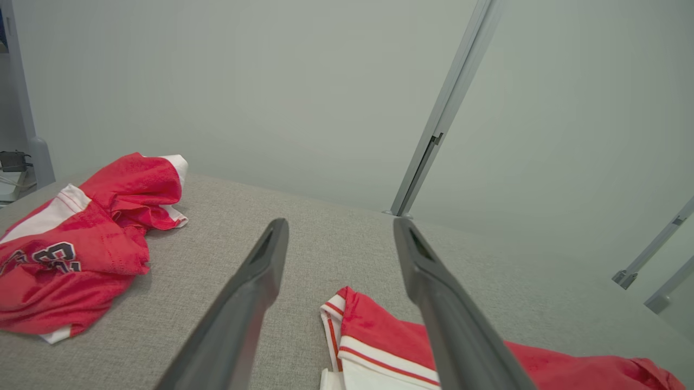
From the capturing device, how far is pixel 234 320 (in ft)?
0.214

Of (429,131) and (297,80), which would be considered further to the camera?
(429,131)

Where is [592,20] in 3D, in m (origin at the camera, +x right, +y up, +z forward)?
(0.595, 0.457, 0.601)

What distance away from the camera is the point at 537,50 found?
63.2cm

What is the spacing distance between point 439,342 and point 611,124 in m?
1.038

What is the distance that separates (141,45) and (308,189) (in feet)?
1.644

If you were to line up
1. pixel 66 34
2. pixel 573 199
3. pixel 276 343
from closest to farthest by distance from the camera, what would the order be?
pixel 276 343
pixel 66 34
pixel 573 199

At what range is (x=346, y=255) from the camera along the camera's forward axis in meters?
0.342

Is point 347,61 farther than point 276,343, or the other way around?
point 347,61

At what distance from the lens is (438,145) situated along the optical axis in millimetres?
740

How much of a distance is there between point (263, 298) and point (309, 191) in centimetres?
70.1

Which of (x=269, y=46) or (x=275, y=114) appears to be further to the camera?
(x=275, y=114)

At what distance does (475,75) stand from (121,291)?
0.782 meters

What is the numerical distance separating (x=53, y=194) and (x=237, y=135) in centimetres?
40.5

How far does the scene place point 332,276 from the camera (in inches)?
11.82

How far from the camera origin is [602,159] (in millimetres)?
787

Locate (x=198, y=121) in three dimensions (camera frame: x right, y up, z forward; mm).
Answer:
(-368, 216, 648)

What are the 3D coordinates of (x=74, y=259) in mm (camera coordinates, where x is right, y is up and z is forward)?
(-202, -38, 188)

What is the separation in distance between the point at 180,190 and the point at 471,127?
2.309ft

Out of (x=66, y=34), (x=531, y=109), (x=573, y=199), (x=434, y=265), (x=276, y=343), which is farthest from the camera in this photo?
(x=573, y=199)

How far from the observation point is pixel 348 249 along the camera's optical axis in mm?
355

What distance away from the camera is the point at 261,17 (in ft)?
1.829

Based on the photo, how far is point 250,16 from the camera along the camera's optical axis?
555 millimetres
